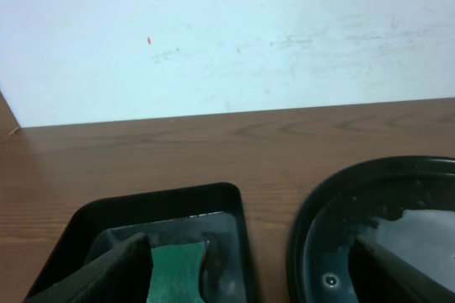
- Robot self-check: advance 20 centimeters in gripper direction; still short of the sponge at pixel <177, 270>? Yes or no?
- No.
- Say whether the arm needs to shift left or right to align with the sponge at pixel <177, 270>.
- Pretty sure it's left.
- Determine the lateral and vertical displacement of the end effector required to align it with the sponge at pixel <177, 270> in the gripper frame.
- It's 6.5 centimeters left and 13.1 centimeters down in the gripper's frame.
